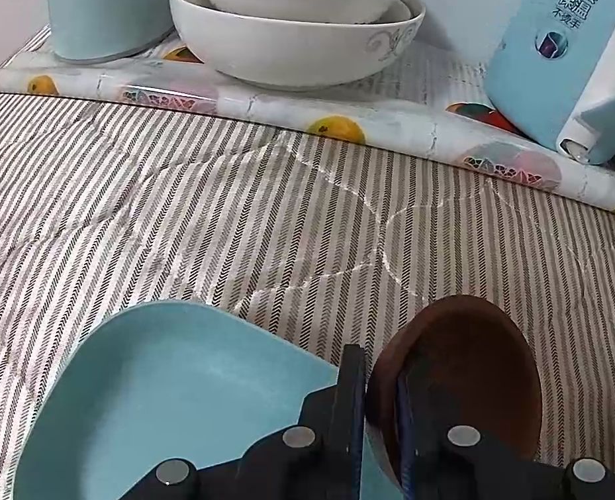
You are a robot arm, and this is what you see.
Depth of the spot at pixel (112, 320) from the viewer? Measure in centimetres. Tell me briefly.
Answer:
About 14.5 cm from the camera.
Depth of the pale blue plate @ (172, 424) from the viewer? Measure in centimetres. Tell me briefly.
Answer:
About 15.2 cm from the camera.
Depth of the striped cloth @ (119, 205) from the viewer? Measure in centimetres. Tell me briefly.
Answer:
About 22.6 cm from the camera.
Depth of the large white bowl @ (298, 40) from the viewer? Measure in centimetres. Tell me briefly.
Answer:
About 21.3 cm from the camera.
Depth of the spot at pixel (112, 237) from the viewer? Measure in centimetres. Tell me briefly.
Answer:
About 21.4 cm from the camera.
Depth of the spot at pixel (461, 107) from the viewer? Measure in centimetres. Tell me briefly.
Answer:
About 31.3 cm from the camera.
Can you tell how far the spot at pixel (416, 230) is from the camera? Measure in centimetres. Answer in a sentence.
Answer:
The spot at pixel (416, 230) sits about 23.5 cm away.
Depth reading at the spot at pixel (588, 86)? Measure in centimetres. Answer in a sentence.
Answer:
I'd say 22.5 cm.
